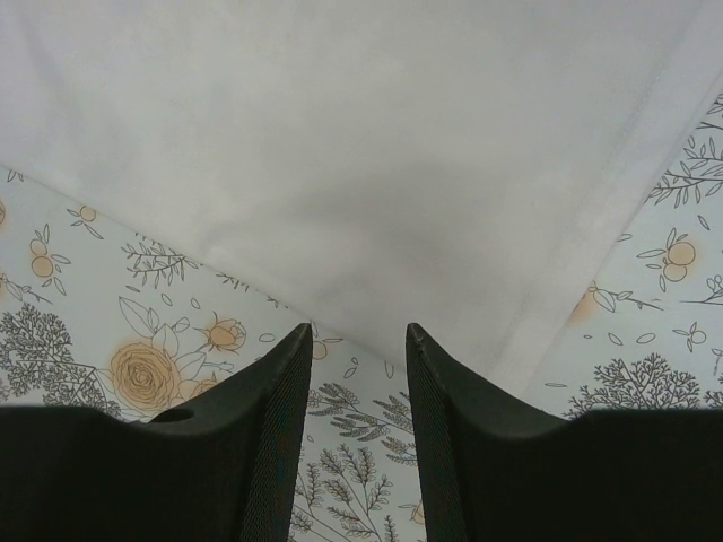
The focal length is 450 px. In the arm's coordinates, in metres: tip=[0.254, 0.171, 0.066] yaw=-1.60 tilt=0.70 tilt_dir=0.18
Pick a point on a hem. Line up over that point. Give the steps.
Hem: pixel (545, 320)
Going straight down, the gripper lands at: (379, 295)
Gap right in the image ~ 0.071 m
Gap up in the image ~ -0.008 m
Image right, in the arm's axes = (cos(yaw), sin(yaw)) = (cos(-1.60), sin(-1.60)) = (-0.029, -1.000)
Image up, in the arm's axes = (-sin(yaw), cos(yaw)) = (1.000, -0.029)
Move = gap right * image right + gap up * image up = 0.071 * (-0.029, -1.000) + (-0.008) * (1.000, -0.029) = (-0.010, -0.071) m
New position = tip + move = (0.254, 0.171) + (-0.010, -0.071) = (0.244, 0.100) m
Length of the move = sqrt((-0.010)**2 + (-0.071)**2) = 0.072 m
Lined up before the move (within 0.02 m)? 0.072 >= 0.02, so no
